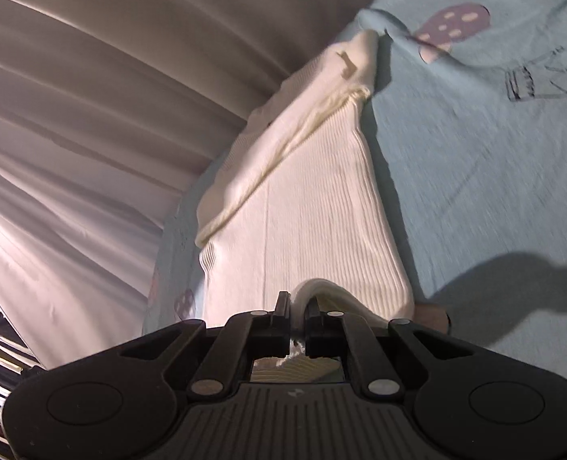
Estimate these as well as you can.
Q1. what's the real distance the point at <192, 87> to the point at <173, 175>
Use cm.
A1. About 33.2 cm

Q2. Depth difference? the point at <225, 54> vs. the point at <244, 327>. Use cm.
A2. About 47.5 cm

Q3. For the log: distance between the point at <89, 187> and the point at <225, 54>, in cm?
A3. About 64.6 cm

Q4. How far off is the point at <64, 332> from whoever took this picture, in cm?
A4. About 85.9 cm

